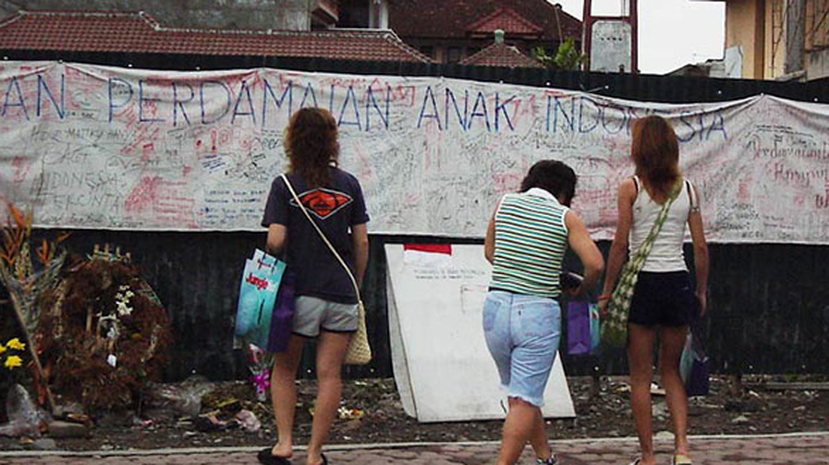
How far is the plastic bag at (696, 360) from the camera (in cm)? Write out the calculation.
Endpoints: (691, 332), (696, 397)
Real span ≈ 34.5 cm
Span in pixels = sqrt((696 - 691)^2 + (397 - 332)^2) = 65 px
Focal length ≈ 1380 px
Distance = focal length * real span / span in pixels = 1380 * 34.5 / 65 = 732.5 cm
